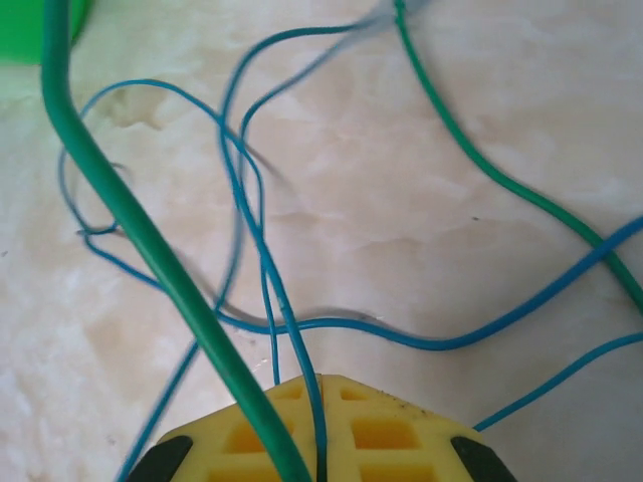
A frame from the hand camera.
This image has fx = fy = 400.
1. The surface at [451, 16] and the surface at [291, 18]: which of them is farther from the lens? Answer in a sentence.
That would be the surface at [291, 18].
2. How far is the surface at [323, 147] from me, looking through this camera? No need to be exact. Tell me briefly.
6 inches or so.
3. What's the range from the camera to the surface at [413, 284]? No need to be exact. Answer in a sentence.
It's roughly 5 inches from the lens.
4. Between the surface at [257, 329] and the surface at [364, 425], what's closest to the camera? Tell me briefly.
Should be the surface at [364, 425].
